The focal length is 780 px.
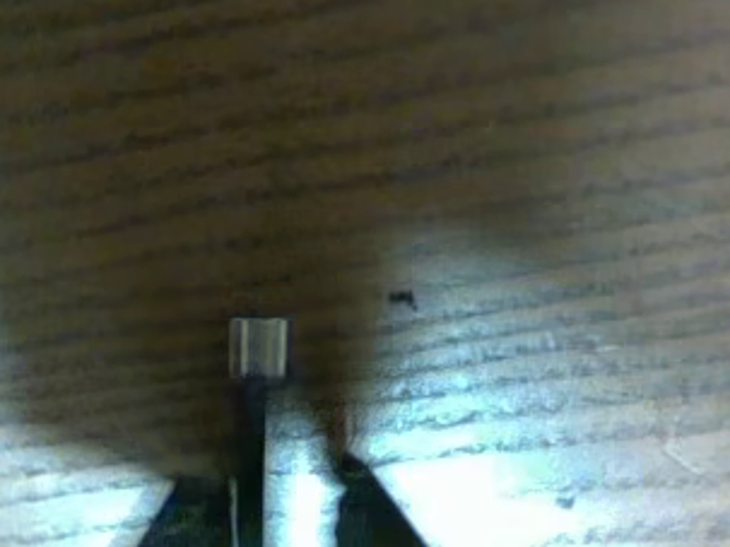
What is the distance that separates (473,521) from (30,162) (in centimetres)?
7.3

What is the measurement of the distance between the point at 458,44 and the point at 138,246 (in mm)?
43

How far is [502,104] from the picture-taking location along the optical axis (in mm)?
88

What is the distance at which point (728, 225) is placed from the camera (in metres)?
0.095

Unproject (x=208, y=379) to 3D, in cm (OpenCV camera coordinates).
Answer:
(-2.0, 1.3, 9.6)

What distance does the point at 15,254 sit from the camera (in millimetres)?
88

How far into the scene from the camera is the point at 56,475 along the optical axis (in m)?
0.099

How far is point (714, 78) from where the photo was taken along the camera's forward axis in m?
0.089

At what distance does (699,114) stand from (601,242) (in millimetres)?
17

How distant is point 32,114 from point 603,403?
3.03 inches

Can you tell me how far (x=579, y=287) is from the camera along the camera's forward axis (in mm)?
96

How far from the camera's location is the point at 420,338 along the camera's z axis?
9.7 cm

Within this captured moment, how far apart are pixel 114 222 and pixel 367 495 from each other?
48 mm

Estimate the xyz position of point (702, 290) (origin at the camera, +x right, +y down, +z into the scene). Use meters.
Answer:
(0.039, 0.002, 0.098)

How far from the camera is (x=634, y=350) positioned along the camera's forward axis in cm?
10.0

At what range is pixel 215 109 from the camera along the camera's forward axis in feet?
0.278

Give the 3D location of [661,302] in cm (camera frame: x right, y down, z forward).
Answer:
(3.4, 0.3, 9.8)

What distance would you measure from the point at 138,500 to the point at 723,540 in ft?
0.255
